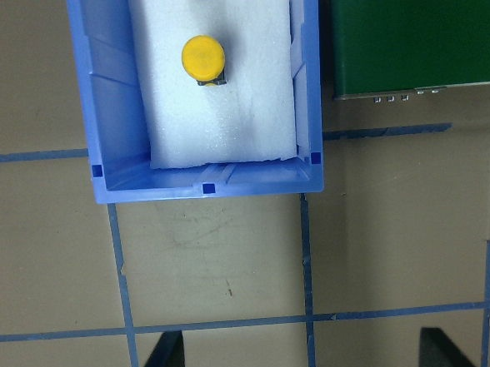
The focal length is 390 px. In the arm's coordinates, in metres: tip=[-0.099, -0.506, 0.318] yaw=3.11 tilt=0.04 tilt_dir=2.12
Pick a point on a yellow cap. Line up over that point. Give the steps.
Yellow cap: at (202, 54)
Spot straight below the gripper: (274, 208)
Error right in the image ≈ -0.065 m
Error up in the image ≈ 0.160 m
Image right, in the arm's axes = (cos(yaw), sin(yaw)) = (cos(3.11), sin(3.11)) = (-1.000, 0.032)
Image up, in the arm's axes = (-sin(yaw), cos(yaw)) = (-0.032, -1.000)
Move = error right × image right + error up × image up = -0.065 × (-1.000, 0.032) + 0.160 × (-0.032, -1.000) = (0.060, -0.162) m
Target = tip + move = (-0.099, -0.506) + (0.060, -0.162) = (-0.039, -0.668) m
Length of the move = √(0.060² + (-0.162)²) = 0.173 m
Lined up before the move (within 0.02 m)? 0.173 ≥ 0.02, so no
